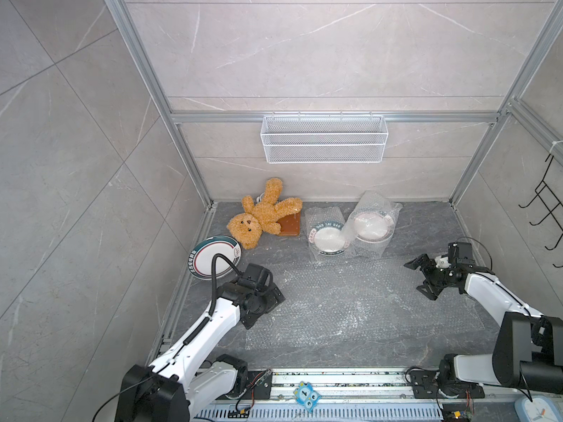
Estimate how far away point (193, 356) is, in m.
0.446
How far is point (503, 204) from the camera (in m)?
0.970
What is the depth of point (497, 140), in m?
0.993
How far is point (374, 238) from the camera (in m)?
1.054
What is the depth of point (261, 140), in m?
0.875
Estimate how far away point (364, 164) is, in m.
1.114
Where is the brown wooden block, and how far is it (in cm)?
(290, 223), 110.7 cm
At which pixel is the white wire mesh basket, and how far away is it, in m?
(341, 134), 0.873 m
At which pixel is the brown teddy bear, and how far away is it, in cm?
(246, 227), 101.9 cm
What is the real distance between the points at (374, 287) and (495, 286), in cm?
43.4
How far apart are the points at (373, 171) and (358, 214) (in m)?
0.202
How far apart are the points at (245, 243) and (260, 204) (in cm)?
17.3
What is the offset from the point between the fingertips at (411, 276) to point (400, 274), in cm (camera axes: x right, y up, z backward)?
-1.2, -0.8, -7.6
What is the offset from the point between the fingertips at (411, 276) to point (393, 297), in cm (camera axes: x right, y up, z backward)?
-5.8, -7.9, -1.1
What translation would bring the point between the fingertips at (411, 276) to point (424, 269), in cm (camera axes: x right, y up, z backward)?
0.4, 4.1, 10.4
